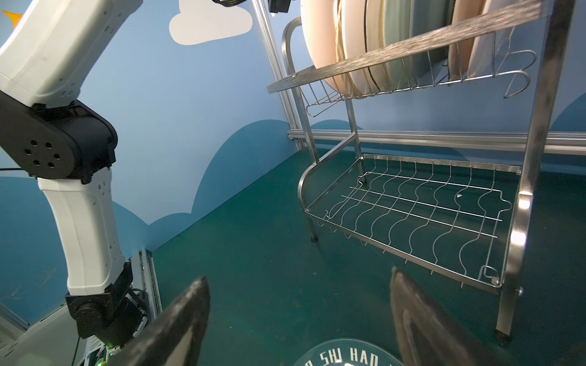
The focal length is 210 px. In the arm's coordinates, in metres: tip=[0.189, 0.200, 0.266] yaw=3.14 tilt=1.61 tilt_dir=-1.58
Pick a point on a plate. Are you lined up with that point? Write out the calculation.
Plate: pixel (481, 57)
Spot straight below the gripper: below the image
Error right in the image ≈ 0.193 m
Error up in the image ≈ 0.143 m
Image right, in the arm's axes = (cos(yaw), sin(yaw)) = (cos(3.14), sin(3.14)) = (-1.000, 0.002)
Image up, in the arm's axes = (-sin(yaw), cos(yaw)) = (-0.002, -1.000)
Move = error right * image right + error up * image up = 0.193 * (-1.000, 0.002) + 0.143 * (-0.002, -1.000) = (-0.193, -0.143) m
New position = tip + move = (0.189, 0.200) + (-0.193, -0.143) = (-0.004, 0.057) m
Length of the move = sqrt((-0.193)^2 + (-0.143)^2) = 0.240 m
Lined up (within 0.02 m)? 0.240 >= 0.02, so no
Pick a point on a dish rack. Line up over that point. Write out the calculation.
Dish rack: pixel (444, 214)
Spot straight below the gripper: below the image
Error right in the image ≈ 0.248 m
Error up in the image ≈ 0.277 m
Image right, in the arm's axes = (cos(yaw), sin(yaw)) = (cos(3.14), sin(3.14)) = (-1.000, 0.002)
Image up, in the arm's axes = (-sin(yaw), cos(yaw)) = (-0.002, -1.000)
Move = error right * image right + error up * image up = 0.248 * (-1.000, 0.002) + 0.277 * (-0.002, -1.000) = (-0.249, -0.277) m
New position = tip + move = (0.189, 0.200) + (-0.249, -0.277) = (-0.060, -0.077) m
Length of the move = sqrt((-0.249)^2 + (-0.277)^2) = 0.372 m
Lined up to begin with (within 0.02 m)? 0.372 >= 0.02, so no
